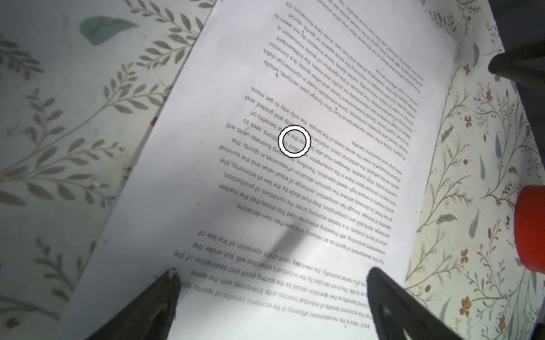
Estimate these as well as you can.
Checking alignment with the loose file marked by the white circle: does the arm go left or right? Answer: right
